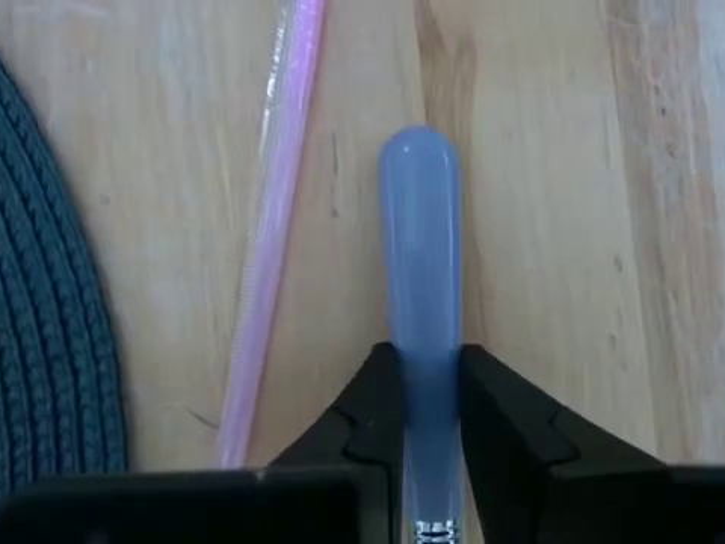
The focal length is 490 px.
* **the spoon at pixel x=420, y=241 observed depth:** 8.9 cm
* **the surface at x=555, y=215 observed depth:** 10.1 cm
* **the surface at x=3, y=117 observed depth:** 9.6 cm
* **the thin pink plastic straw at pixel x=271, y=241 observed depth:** 10.0 cm
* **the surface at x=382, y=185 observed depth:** 9.1 cm
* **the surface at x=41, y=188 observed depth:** 9.7 cm
